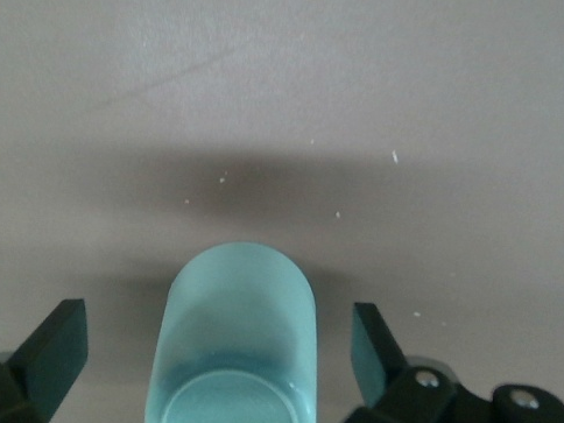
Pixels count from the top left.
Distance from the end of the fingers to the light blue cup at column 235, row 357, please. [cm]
Looks like 2.5 cm.

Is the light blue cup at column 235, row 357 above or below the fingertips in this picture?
The light blue cup at column 235, row 357 appears below the fingertips in the picture.

